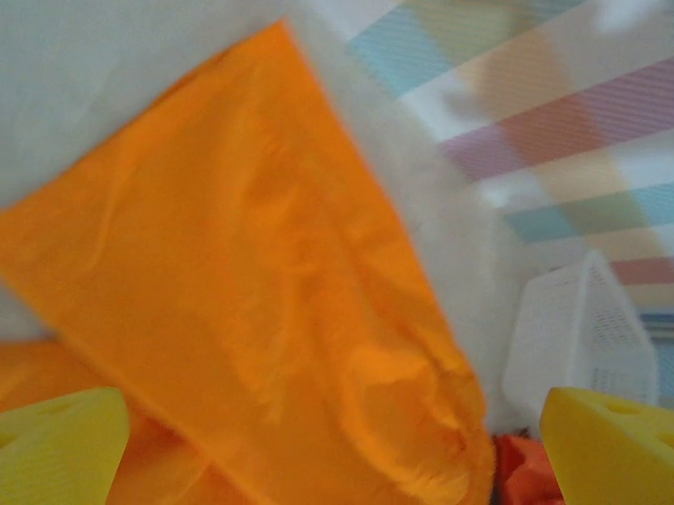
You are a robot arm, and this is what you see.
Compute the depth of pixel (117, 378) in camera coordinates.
24 cm.
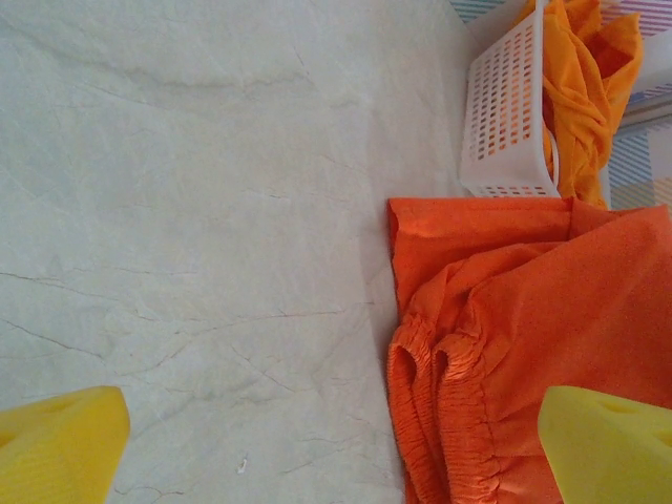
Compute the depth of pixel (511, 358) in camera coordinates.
32 cm.
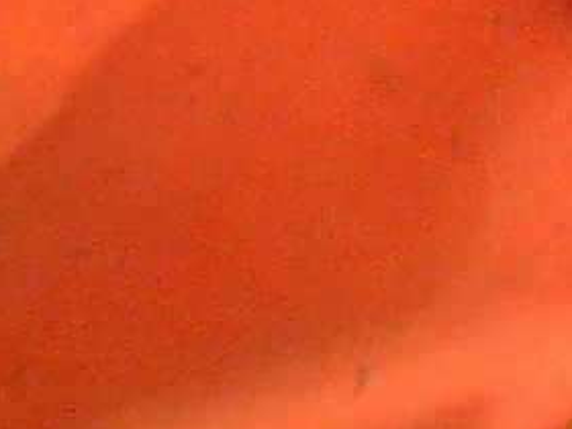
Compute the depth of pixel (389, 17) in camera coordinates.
12 cm.
